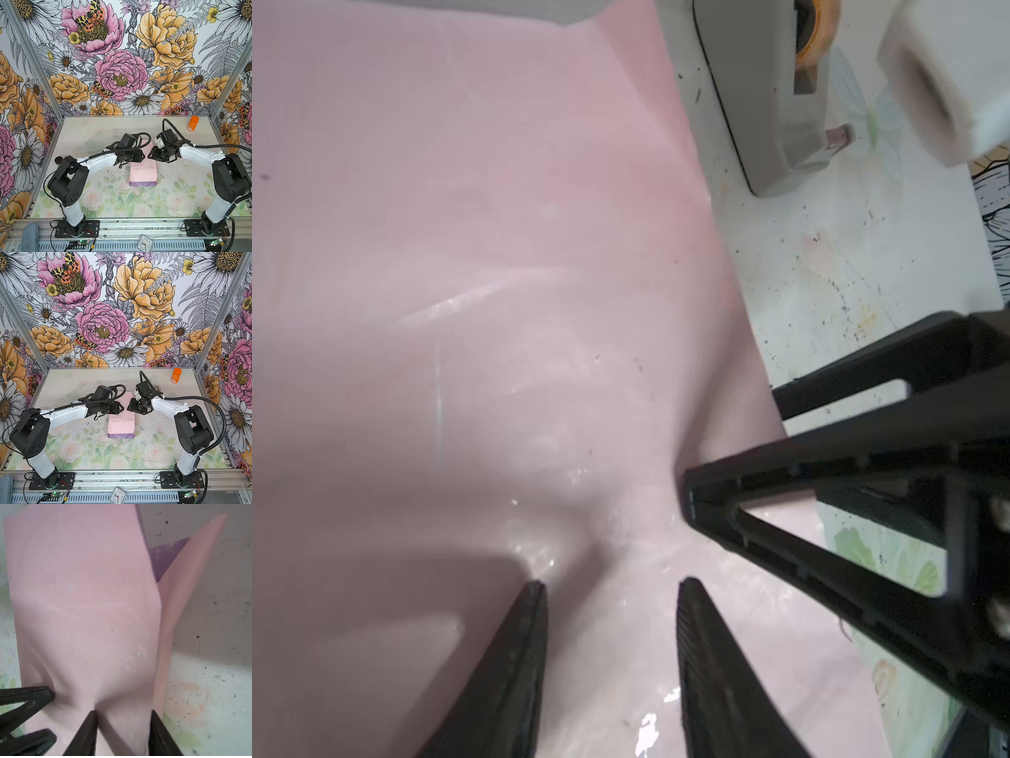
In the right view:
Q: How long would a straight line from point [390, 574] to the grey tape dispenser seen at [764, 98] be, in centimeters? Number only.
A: 26.4
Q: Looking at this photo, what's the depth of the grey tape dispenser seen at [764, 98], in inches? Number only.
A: 9.2
